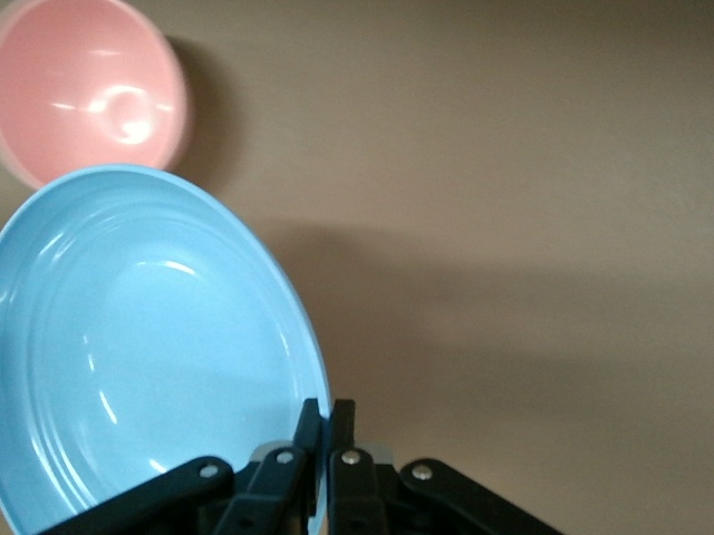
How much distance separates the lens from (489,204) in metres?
0.330

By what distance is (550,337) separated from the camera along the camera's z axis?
1.121 feet

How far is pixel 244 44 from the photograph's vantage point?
1.065ft

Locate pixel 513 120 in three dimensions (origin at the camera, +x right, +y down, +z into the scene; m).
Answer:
(0.115, -0.111, 0.321)

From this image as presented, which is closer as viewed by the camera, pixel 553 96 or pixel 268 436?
pixel 268 436

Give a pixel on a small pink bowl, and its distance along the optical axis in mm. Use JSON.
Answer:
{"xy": [90, 100], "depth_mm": 322}

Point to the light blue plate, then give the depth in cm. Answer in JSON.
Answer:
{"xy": [146, 347], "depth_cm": 17.5}

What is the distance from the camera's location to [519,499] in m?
0.362

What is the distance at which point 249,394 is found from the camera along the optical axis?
0.171 meters

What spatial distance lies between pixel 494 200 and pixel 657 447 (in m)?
0.244

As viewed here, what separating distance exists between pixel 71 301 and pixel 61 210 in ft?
0.126

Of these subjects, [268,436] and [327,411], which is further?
[268,436]

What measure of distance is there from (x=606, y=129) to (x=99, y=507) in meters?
0.364

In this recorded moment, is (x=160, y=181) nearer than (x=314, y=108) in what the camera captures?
Yes

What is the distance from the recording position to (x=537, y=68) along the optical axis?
0.315 m

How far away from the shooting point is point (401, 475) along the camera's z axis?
110 millimetres

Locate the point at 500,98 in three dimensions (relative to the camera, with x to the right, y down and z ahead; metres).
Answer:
(0.105, -0.127, 0.320)

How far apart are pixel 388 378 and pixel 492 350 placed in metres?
0.086

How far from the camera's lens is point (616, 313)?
336mm
